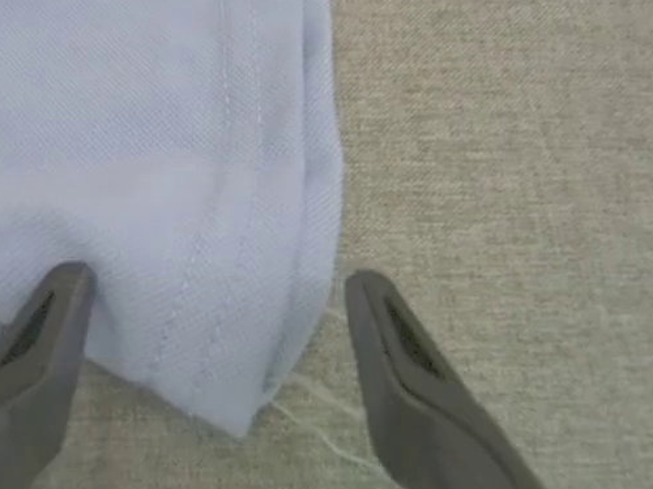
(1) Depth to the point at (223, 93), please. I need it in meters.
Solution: It's 0.128 m away.
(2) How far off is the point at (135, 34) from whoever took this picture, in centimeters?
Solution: 13.0 cm from the camera.
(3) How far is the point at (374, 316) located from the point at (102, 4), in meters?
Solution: roughly 0.089 m
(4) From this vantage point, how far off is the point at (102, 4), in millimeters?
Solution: Its depth is about 131 mm.
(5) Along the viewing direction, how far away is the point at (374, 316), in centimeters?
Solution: I'd say 9.8 cm.
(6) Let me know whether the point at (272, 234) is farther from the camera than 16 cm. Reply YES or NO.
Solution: NO
